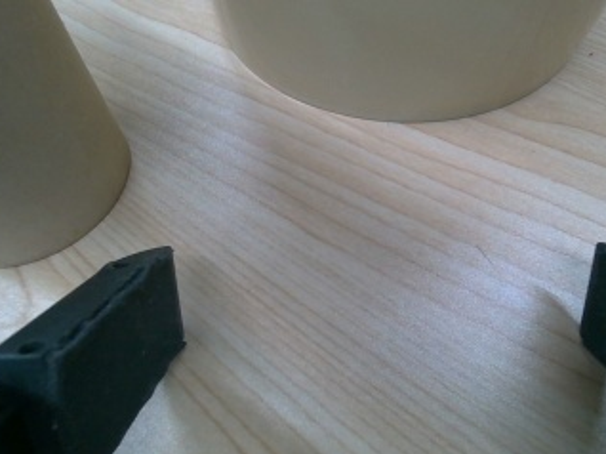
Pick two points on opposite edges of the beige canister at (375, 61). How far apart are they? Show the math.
Real size: about 10.0 cm
Edge pixels: (242, 61), (566, 61)
Apparent size = 566 - 242 = 324 px
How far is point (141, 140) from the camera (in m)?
0.12
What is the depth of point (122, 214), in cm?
11.0
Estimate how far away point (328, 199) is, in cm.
11.2
